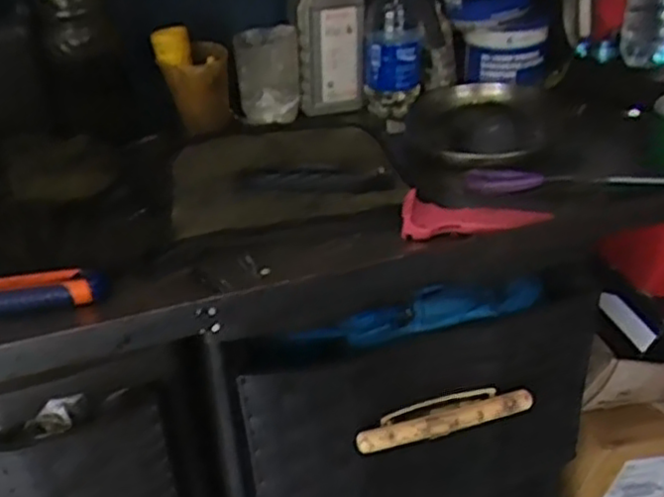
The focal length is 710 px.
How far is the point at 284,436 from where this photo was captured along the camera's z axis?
0.530 m

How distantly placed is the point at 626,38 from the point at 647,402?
0.418 meters

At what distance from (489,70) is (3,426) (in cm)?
65.9

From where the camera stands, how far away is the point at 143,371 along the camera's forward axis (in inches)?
19.60

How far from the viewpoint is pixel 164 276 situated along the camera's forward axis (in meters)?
0.528

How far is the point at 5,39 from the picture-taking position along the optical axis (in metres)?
0.694

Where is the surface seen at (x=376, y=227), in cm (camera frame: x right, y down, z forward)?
(3.5, -1.7, 57.7)

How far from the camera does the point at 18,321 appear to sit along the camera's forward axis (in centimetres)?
51.1

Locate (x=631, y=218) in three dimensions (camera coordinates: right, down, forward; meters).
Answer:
(0.260, -0.026, 0.632)

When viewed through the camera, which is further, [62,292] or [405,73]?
[405,73]

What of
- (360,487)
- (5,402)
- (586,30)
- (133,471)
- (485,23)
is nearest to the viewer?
(5,402)

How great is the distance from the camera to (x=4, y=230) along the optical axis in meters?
0.610

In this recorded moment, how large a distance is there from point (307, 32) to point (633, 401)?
1.846 feet

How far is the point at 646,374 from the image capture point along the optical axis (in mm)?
788

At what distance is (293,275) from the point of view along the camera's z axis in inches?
20.44

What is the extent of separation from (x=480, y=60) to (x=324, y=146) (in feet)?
0.815

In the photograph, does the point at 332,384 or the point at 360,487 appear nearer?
the point at 332,384

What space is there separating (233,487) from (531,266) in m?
0.310

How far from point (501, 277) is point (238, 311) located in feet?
0.704

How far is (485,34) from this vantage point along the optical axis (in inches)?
32.31

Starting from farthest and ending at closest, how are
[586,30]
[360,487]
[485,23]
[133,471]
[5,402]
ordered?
[586,30] → [485,23] → [360,487] → [133,471] → [5,402]

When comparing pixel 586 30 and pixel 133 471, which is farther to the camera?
pixel 586 30

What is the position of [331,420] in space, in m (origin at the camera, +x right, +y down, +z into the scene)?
(-0.001, 0.129, 0.532)
